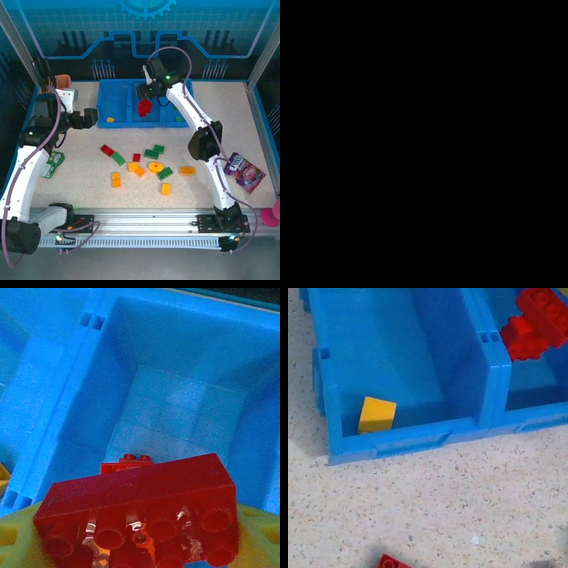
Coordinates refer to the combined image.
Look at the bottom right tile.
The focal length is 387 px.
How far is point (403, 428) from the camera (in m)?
0.349
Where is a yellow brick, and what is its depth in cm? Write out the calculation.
Position in the image: (377, 412)
Opposite edges: (360, 414), (393, 421)
Apparent size = √((393 − 360)² + (421 − 414)²) = 34 px
True size ≈ 3.3 cm
Depth = focal length × true size ÷ apparent size = 387 × 3.3 ÷ 34 = 37.6 cm
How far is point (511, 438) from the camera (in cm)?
43.0
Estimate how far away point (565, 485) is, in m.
0.414
